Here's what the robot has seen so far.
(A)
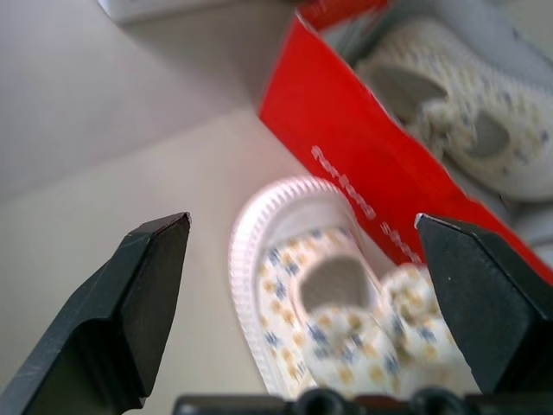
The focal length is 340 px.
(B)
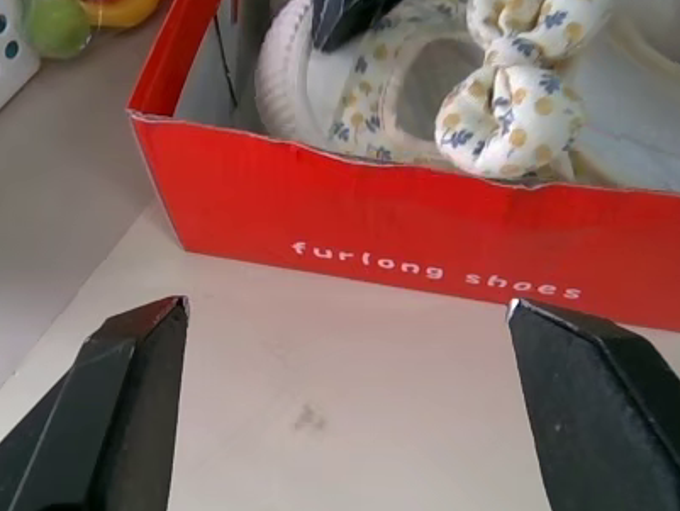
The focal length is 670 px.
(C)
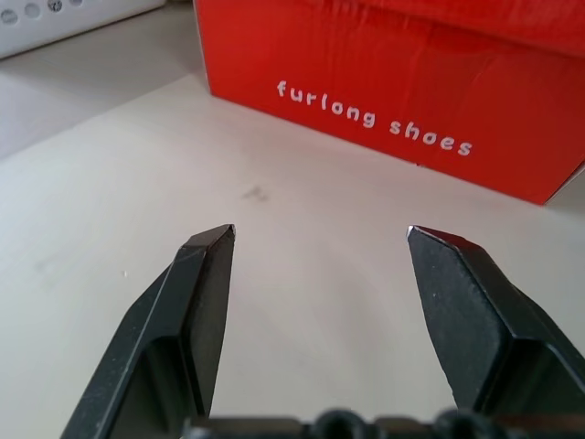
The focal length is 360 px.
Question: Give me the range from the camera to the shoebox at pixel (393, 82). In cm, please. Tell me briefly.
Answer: About 16.5cm.

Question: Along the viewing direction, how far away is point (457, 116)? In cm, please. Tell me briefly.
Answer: Approximately 16.5cm.

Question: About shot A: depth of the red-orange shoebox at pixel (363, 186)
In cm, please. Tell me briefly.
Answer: Looks like 22.4cm.

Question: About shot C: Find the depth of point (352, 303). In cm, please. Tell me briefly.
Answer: 13.8cm or so.

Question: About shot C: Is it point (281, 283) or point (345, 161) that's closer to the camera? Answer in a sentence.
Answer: Point (281, 283) is nearer.

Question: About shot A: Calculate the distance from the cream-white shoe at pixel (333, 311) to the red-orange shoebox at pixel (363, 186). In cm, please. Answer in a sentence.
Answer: They're about 10.4cm apart.

